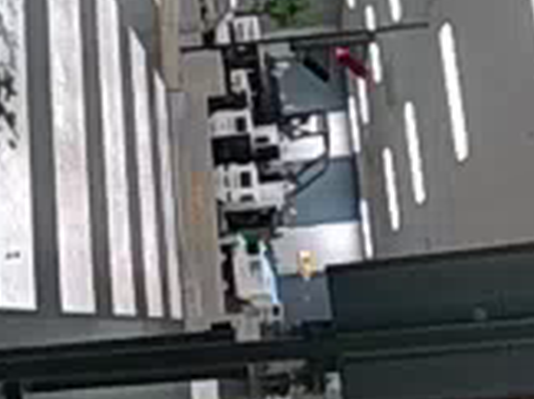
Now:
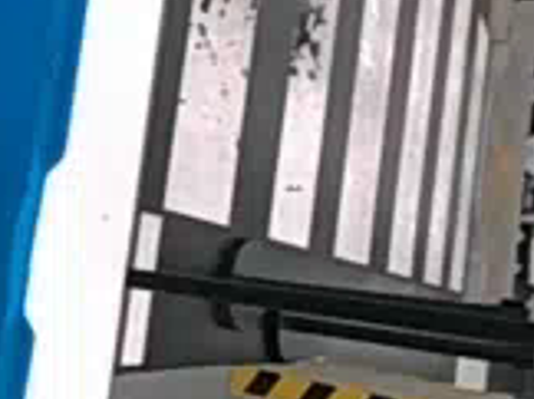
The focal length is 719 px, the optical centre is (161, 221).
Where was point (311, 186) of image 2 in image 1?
[29, 249]
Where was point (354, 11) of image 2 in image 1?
[42, 79]
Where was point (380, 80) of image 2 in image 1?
[76, 139]
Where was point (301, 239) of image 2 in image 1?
[28, 301]
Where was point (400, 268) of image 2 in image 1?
[125, 309]
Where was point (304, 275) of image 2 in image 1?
[37, 336]
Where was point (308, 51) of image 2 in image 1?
[4, 122]
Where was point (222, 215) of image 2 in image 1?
out of view
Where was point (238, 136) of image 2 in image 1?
out of view
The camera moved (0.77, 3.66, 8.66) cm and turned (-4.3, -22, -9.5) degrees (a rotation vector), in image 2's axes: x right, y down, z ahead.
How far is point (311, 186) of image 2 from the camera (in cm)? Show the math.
Match in image 1: (29, 249)
Lens distortion: small
With the camera's turn undone = (29, 249) rotated by (4.3, 22, 9.5) degrees = (309, 196)
Shift in y = 196 - 186 = 10 px
Pixels from centre = 196 - 221 = -25 px
Depth = (focal length · move down - pixels from centre · move ahead) / shift = (719 · 3.66 - (-25) · 8.66) / 10 = (2631.54 - (-216.5)) / 10 = 2848.04 / 10 = 284.8 cm
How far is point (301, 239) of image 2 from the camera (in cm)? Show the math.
Match in image 1: (28, 301)
Lens distortion: small
With the camera's turn undone = (28, 301) rotated by (4.3, 22, 9.5) degrees = (299, 247)
Shift in y = 247 - 239 = 8 px, too small to triangulate
Depth by eye ≈ 286.8 cm
